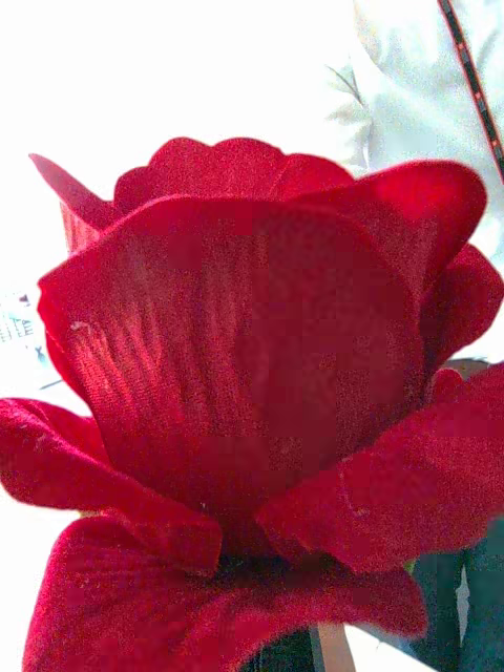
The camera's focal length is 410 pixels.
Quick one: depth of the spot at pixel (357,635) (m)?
0.454 metres
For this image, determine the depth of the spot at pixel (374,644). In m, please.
0.444 metres
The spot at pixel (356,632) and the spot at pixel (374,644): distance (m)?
0.021 metres
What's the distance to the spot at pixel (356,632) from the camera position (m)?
0.456 metres
